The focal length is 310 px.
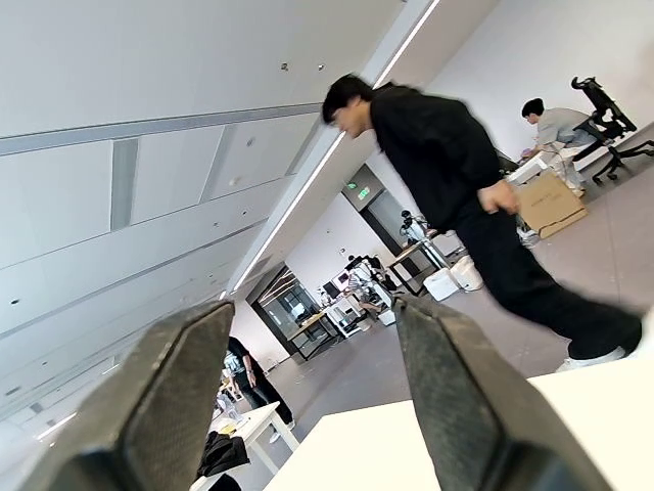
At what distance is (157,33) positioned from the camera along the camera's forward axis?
1.525 meters

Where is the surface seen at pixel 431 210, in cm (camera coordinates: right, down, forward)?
(40.0, -22.1, 114.0)

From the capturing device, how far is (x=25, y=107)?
1.407m

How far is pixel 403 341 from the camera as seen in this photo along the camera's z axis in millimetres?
89

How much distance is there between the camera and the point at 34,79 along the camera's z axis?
4.391 feet

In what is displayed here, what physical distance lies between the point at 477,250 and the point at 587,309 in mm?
392

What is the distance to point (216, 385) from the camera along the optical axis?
85 mm

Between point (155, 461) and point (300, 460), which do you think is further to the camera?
point (300, 460)

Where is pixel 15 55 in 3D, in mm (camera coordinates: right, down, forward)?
(-1254, -878, 1220)

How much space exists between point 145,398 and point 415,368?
62 millimetres

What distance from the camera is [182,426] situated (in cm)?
6.8

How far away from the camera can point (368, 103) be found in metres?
1.201

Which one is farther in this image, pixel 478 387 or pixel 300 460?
pixel 300 460

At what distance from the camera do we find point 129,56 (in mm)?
1527

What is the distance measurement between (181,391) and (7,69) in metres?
1.935

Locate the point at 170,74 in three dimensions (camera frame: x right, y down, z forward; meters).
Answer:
(-0.855, -1.099, 1.741)

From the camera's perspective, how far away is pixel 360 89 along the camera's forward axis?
1.214 m

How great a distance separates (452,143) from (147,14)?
5.002 feet

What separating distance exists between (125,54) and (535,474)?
2076 mm

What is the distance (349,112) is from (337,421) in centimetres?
110.7
